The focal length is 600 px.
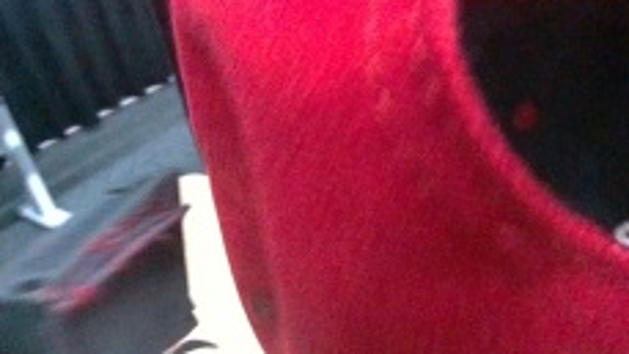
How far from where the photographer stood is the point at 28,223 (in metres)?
1.85

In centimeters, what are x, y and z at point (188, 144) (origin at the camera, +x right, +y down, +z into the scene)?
(-44.0, -11.6, 215.1)

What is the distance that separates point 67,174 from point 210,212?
1668 millimetres

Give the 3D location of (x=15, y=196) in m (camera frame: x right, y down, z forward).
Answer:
(-0.964, 0.063, 2.013)

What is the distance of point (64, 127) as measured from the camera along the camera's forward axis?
7.598 feet

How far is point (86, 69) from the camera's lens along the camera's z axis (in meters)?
2.33

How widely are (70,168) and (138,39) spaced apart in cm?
64.1

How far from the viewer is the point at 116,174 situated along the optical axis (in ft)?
6.69

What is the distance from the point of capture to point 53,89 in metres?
2.25

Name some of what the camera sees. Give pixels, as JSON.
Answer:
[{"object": "cap", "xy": [366, 196]}]

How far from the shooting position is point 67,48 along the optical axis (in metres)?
2.25

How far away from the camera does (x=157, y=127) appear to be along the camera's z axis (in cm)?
231.9

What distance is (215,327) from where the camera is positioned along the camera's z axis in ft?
1.50
